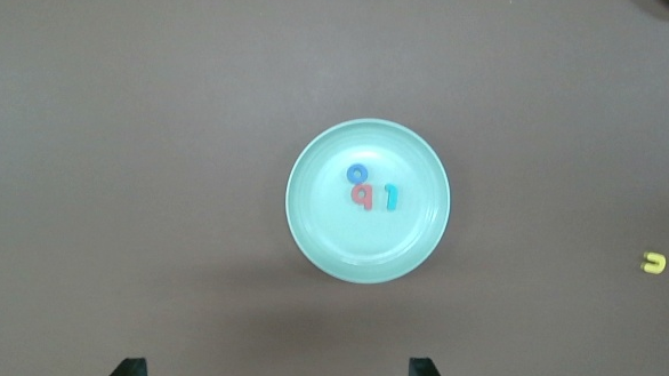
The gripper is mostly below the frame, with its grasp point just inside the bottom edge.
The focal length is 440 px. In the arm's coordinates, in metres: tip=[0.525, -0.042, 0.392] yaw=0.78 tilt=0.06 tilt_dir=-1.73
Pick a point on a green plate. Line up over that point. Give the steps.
Green plate: pixel (327, 231)
Going straight down, the gripper lands at: (314, 211)
Offset right in the picture ~ 0.015 m
Offset up in the picture ~ -0.025 m
Picture right, in the arm's axes = (cos(yaw), sin(yaw)) = (cos(0.78), sin(0.78)) = (0.711, 0.703)
Picture up, in the arm's axes = (-sin(yaw), cos(yaw)) = (-0.703, 0.711)
Move = offset right * picture right + offset up * picture up = 0.015 * (0.711, 0.703) + (-0.025) * (-0.703, 0.711) = (0.028, -0.007) m
Goal = tip + move = (0.525, -0.042) + (0.028, -0.007) = (0.553, -0.049) m
Distance to move = sqrt(0.028**2 + (-0.007)**2) = 0.029 m
Lined up before moving (within 0.02 m)? 0.029 >= 0.02, so no
